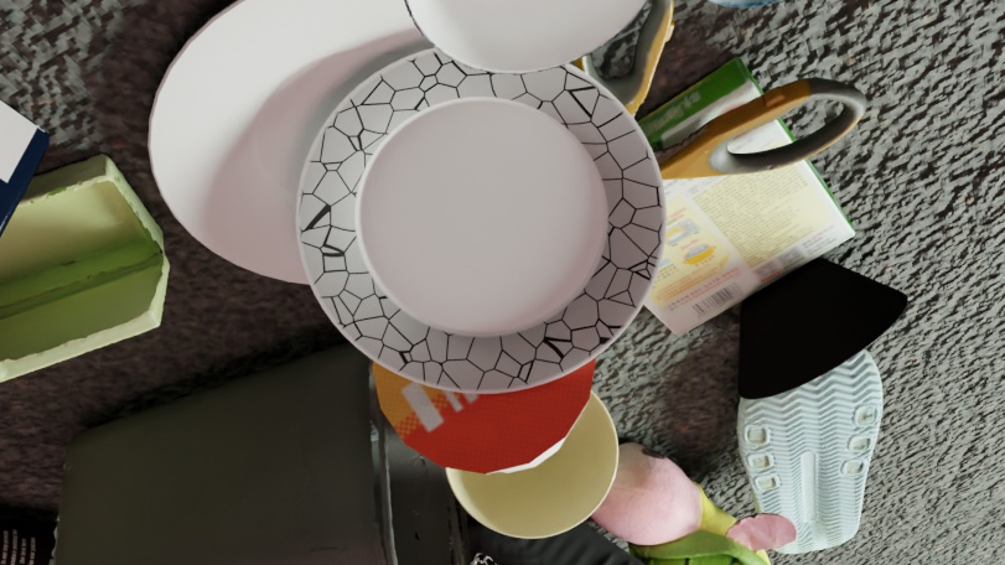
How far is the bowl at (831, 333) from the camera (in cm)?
74.6
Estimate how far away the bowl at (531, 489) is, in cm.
80.1
